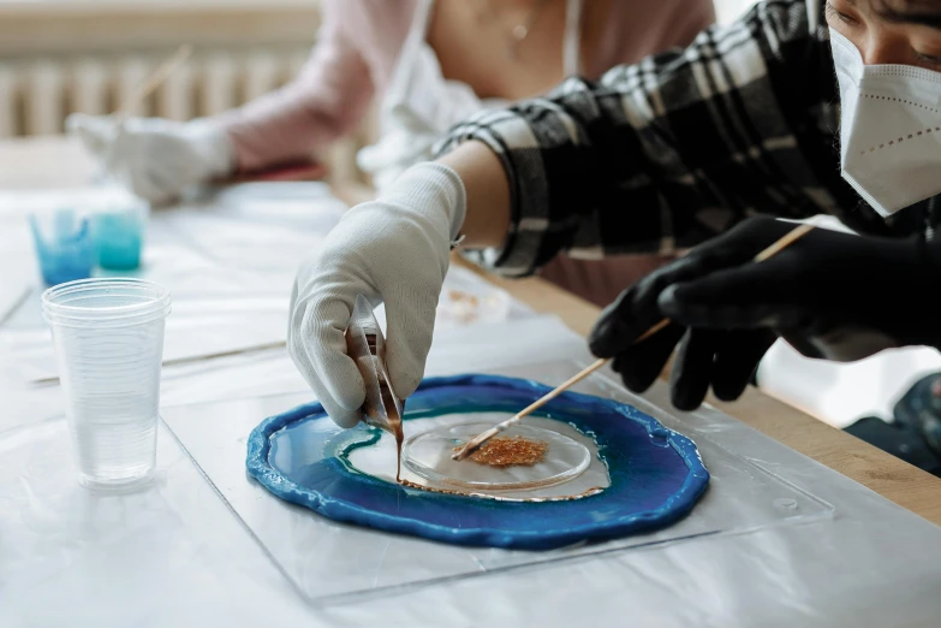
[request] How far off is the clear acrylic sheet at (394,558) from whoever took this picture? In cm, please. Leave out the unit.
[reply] 70.5
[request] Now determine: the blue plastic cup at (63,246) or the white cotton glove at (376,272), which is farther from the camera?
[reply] blue plastic cup
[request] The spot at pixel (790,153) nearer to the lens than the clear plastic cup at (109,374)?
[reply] No.
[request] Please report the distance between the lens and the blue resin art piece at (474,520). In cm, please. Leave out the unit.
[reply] 73.8
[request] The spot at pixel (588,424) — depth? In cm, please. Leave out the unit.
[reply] 86.2
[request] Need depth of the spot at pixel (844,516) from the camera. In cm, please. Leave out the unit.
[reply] 75.8
